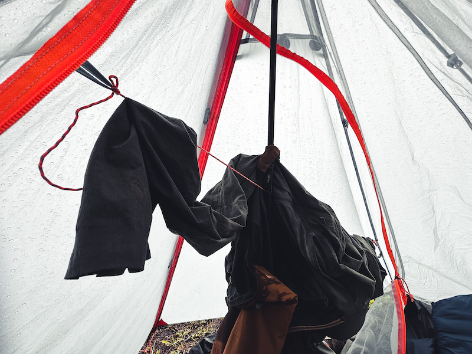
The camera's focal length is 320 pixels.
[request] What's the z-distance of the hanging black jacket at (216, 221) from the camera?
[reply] It's 72.6 cm away.
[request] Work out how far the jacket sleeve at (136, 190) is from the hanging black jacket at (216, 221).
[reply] Approximately 22.2 cm.
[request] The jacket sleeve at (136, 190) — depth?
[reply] It's about 56.3 cm away.
